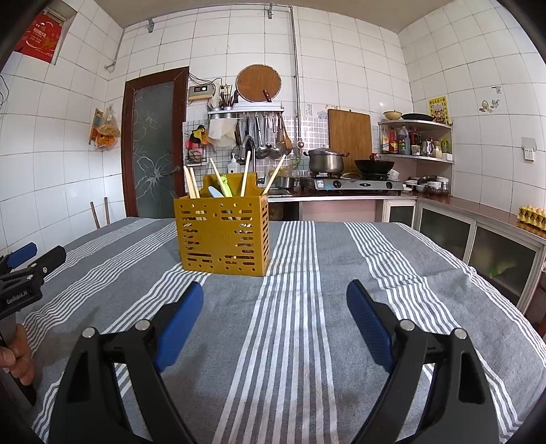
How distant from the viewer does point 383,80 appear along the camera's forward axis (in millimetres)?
1558

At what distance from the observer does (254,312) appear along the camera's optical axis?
24.3 centimetres

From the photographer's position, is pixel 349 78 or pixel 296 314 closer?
pixel 296 314

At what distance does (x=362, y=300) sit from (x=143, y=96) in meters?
2.108

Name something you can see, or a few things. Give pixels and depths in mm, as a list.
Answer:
- gas stove (355, 184): 1257 mm
- yellow slotted utensil holder (224, 236): 327 mm
- pale green utensil (224, 186): 360 mm

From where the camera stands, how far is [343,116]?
159.9cm

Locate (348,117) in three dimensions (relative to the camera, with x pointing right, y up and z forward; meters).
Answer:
(0.665, 0.950, 1.606)

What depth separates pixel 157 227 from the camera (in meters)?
0.582

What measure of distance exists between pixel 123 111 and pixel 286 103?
147.9 cm

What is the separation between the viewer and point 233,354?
177 millimetres

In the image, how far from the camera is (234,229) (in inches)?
12.64

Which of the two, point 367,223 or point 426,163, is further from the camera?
point 426,163

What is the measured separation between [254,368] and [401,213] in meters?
1.469

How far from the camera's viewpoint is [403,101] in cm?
163.8

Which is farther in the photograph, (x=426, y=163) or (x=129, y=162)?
(x=426, y=163)

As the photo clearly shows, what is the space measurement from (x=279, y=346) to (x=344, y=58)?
7.382ft

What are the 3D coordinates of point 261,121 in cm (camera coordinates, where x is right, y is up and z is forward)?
(-9.3, 80.7, 150.0)

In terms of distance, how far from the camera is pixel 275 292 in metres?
0.284
